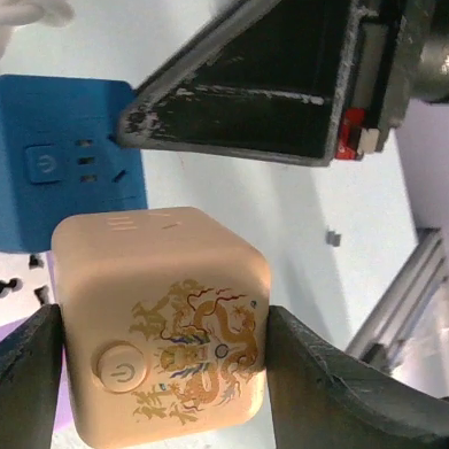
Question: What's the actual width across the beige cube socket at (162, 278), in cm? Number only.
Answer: 6

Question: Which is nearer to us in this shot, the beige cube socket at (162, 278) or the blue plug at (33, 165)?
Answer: beige cube socket

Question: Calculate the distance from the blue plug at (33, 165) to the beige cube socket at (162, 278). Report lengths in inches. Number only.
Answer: 3

